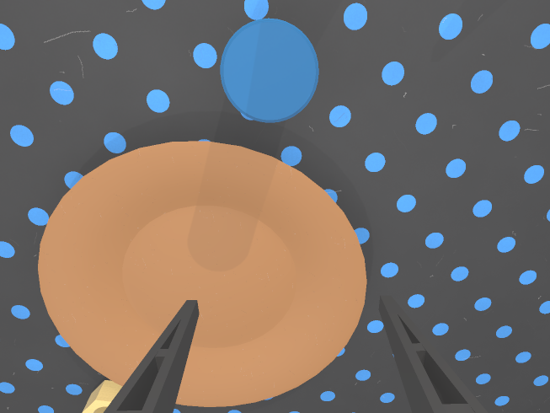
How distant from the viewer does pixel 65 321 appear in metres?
0.232

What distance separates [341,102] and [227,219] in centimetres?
9.5

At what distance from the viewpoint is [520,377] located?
28.9cm

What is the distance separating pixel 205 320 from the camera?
0.251 m

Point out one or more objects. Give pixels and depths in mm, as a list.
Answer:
- plate [213,252]: 228 mm
- cylinder [269,70]: 122 mm

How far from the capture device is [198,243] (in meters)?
0.225

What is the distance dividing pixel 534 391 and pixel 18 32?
0.435 m

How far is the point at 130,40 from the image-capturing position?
180 mm

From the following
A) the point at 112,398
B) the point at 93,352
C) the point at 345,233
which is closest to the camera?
the point at 345,233

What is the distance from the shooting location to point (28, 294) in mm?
243

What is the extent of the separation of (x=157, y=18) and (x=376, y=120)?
0.125 metres

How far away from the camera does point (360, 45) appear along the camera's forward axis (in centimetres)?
18.3

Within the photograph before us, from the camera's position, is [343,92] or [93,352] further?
[93,352]

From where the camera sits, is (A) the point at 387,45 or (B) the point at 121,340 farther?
(B) the point at 121,340

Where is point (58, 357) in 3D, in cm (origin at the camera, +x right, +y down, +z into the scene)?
(-15.8, 11.1, 26.8)

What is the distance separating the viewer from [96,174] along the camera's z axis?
190 millimetres

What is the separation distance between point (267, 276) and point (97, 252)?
0.106 metres

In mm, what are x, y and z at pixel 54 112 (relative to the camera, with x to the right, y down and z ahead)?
(-118, -51, 194)
